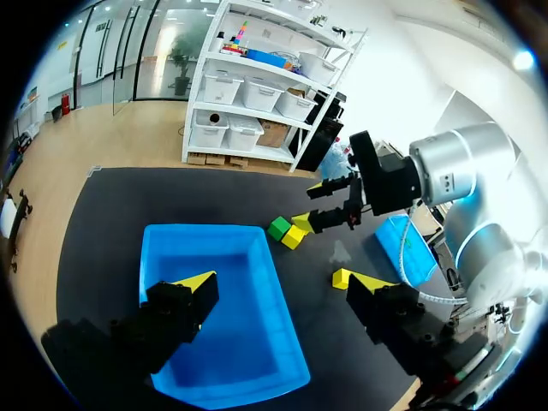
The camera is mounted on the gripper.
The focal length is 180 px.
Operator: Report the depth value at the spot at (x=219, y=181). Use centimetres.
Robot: 39.1 centimetres.
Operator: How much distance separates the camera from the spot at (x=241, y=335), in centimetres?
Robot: 20.6 centimetres.
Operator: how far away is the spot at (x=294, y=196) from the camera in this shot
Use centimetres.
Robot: 46.3 centimetres.
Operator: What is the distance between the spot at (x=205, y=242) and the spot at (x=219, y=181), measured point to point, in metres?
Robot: 0.190 metres.
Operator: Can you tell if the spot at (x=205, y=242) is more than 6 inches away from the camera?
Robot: Yep.
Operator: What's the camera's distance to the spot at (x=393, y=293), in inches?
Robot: 2.6 inches.
